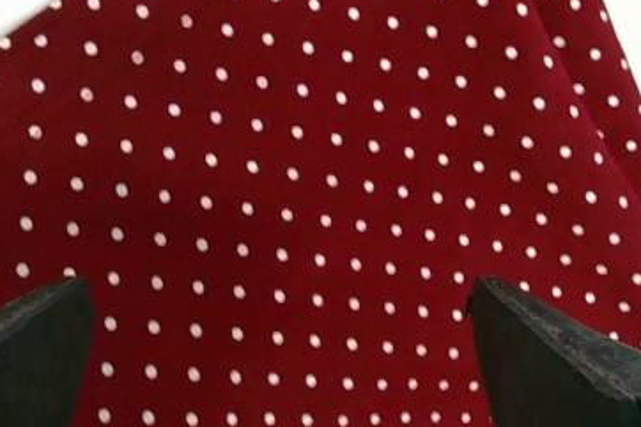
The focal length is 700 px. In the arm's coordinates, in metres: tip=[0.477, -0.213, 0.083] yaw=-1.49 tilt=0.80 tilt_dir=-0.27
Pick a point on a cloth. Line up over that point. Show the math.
Cloth: at (285, 222)
Where the gripper would land: (231, 250)
Gap right in the image: about 0.016 m
Gap up in the image: about 0.007 m
Image right, in the arm's axes = (cos(yaw), sin(yaw)) = (cos(-1.49), sin(-1.49)) = (0.081, -0.997)
Image up, in the arm's axes = (-sin(yaw), cos(yaw)) = (0.997, 0.081)
Move = gap right * image right + gap up * image up = 0.016 * (0.081, -0.997) + 0.007 * (0.997, 0.081) = (0.008, -0.015) m
Target = tip + move = (0.477, -0.213) + (0.008, -0.015) = (0.485, -0.228) m
Length of the move = sqrt(0.008^2 + (-0.015)^2) = 0.017 m
Lined up to begin with (within 0.02 m)? 0.017 < 0.02, so yes
